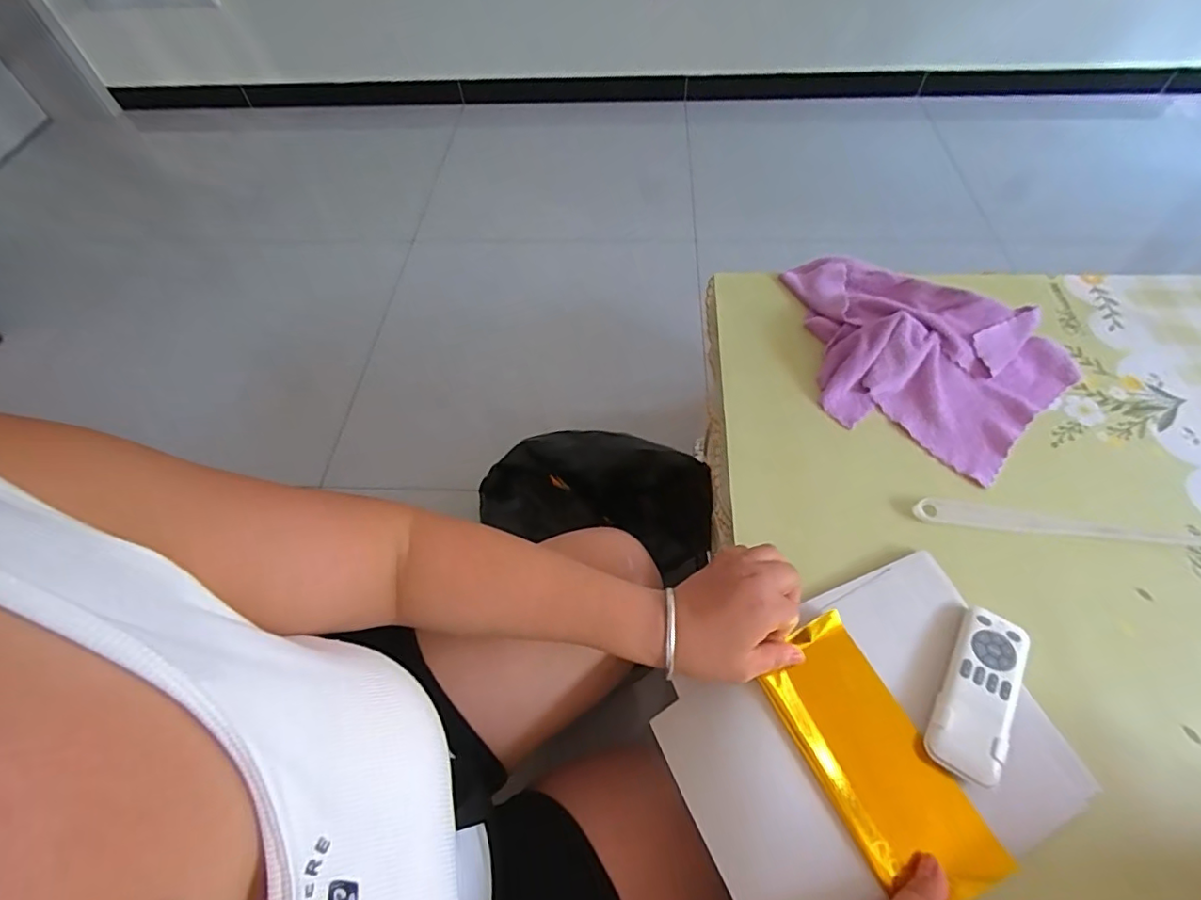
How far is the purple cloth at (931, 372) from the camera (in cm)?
58.2
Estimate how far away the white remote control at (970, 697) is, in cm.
40.6
